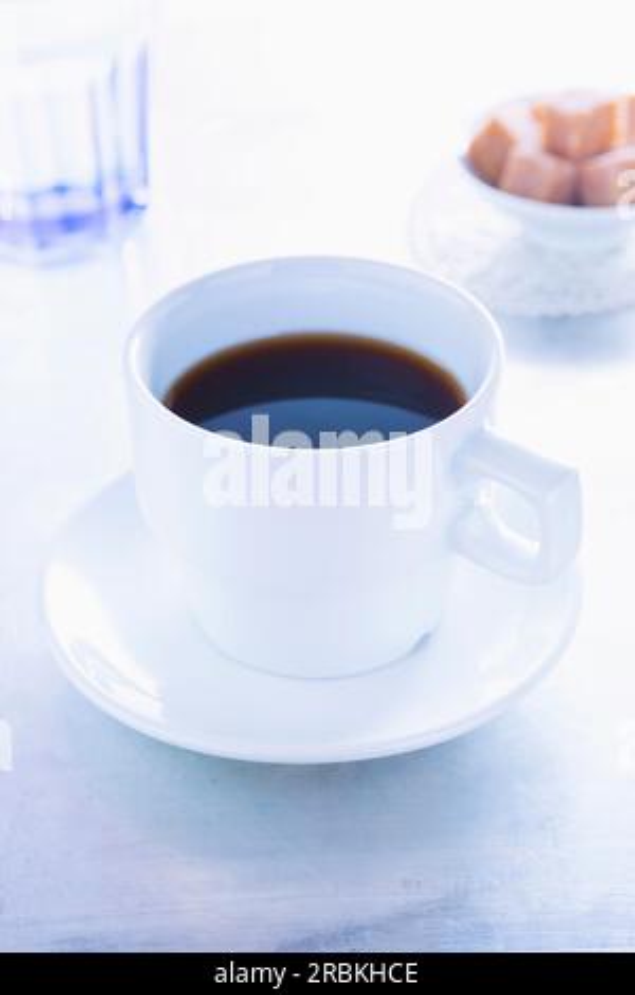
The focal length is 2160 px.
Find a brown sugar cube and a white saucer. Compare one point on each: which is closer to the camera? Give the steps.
Brown sugar cube: at (578, 123), depth ≈ 71.1 cm
White saucer: at (259, 708), depth ≈ 51.8 cm
Depths: 51.8 < 71.1
Answer: white saucer
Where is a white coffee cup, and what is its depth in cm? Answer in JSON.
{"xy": [303, 538], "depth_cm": 50.3}
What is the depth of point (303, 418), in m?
0.559
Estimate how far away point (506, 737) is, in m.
0.532
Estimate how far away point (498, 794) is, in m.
0.518
